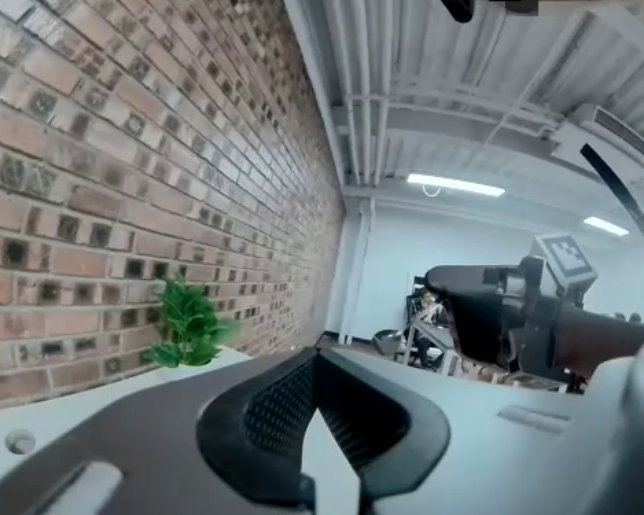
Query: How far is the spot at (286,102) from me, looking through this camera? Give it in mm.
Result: Around 908 mm
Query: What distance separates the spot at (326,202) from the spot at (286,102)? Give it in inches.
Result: Around 49.6 in
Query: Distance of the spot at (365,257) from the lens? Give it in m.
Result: Around 3.400 m
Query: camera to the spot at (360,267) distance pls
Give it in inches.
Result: Around 132.0 in
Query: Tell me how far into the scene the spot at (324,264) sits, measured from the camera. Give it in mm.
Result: Around 2564 mm
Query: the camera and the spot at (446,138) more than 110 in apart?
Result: No
